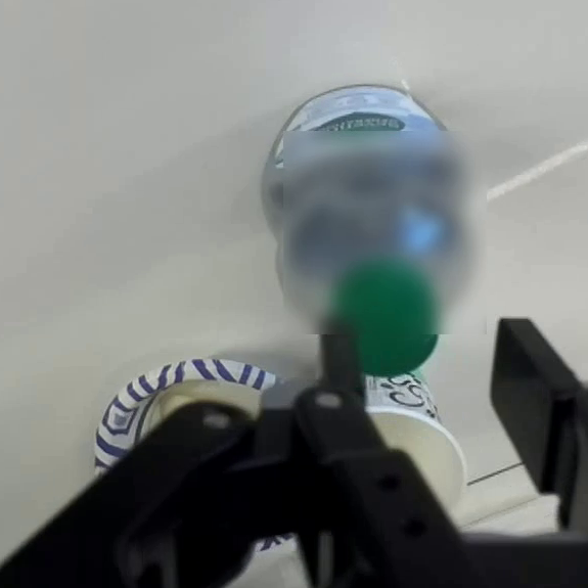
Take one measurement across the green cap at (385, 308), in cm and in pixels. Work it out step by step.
Real size ≈ 3.3 cm
Endpoints: (362, 264), (417, 367)
Apparent size = sqrt((417 - 362)^2 + (367 - 264)^2) = 117 px
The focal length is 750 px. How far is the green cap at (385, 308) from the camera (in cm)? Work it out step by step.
Distance = focal length * real size / apparent size = 750 * 3.3 / 117 = 21.2 cm
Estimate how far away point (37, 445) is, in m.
0.501
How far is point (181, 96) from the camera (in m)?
0.397
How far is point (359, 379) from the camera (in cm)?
13.6
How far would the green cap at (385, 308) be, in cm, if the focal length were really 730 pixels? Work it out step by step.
Distance = focal length * real size / apparent size = 730 * 3.3 / 117 = 20.6 cm
